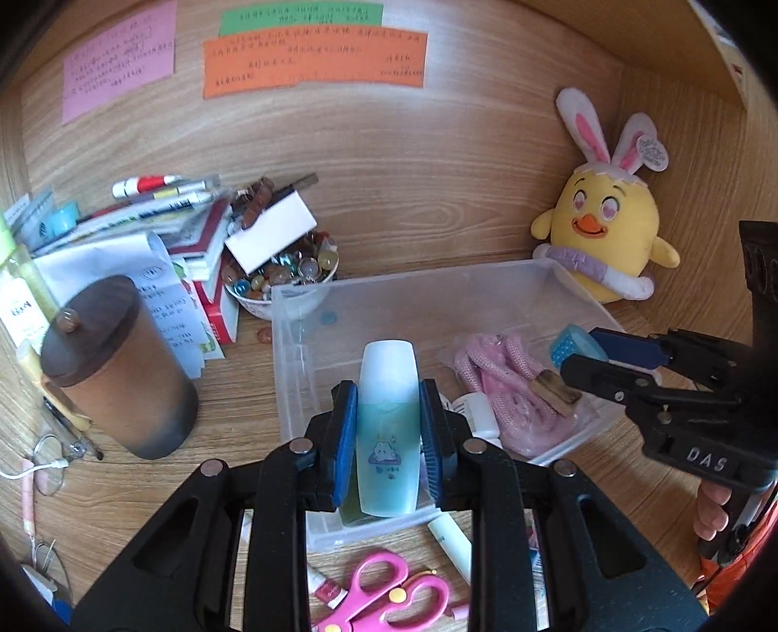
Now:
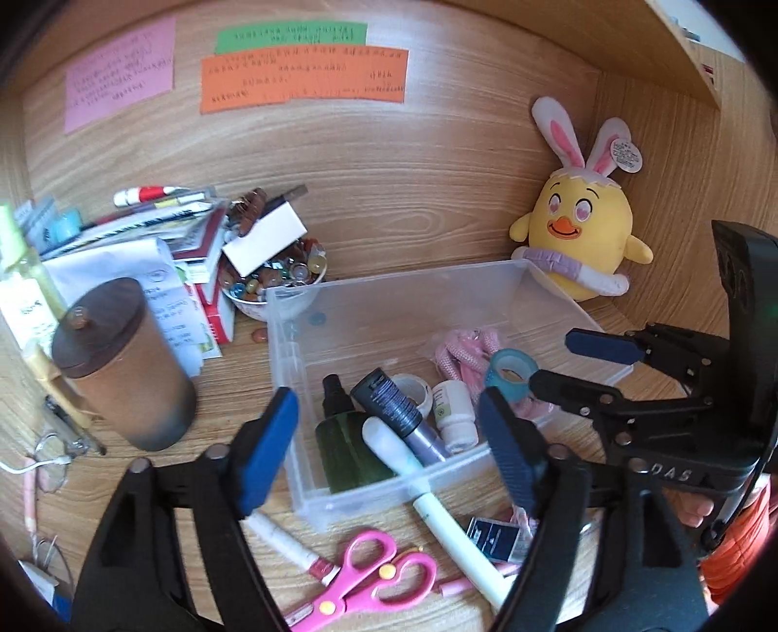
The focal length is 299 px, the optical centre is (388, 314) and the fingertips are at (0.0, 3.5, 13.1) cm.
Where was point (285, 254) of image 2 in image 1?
[294, 248]
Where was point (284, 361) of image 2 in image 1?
[290, 365]
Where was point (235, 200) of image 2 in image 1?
[240, 190]
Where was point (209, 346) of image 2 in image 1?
[211, 347]
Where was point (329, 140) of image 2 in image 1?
[343, 126]
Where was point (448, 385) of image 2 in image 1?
[470, 399]
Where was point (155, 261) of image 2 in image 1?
[150, 257]
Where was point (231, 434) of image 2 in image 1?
[233, 443]
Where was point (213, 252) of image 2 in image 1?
[213, 247]
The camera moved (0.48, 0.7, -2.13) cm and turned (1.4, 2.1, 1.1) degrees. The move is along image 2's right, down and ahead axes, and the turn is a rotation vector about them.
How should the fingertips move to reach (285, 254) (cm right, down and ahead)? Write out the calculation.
Same point in image 1: (294, 248)
Lens distortion: small
Without the rotation = (294, 248) rotated by (-1.4, -2.1, -1.1) degrees = (281, 257)
Shift in x = 281 − 285 = -4 px, too small to triangulate
Depth ≈ 27.7 cm
Right of the camera ≈ -10.1 cm
Down from the camera ≈ -5.9 cm
From the fingertips = (right, down, depth) − fingertips = (-10.1, -5.9, 27.7) − (0.0, 3.5, 13.1) = (-10.1, -9.4, 14.6) cm
Between the fingers? no
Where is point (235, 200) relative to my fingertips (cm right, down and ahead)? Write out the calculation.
Same point in image 1: (240, 190)
Lens distortion: too large to triangulate
Depth ≈ 26.8 cm
Right of the camera ≈ -16.1 cm
Down from the camera ≈ -12.0 cm
From the fingertips = (right, down, depth) − fingertips = (-16.1, -12.0, 26.8) − (0.0, 3.5, 13.1) = (-16.1, -15.5, 13.7) cm
Between the fingers? no
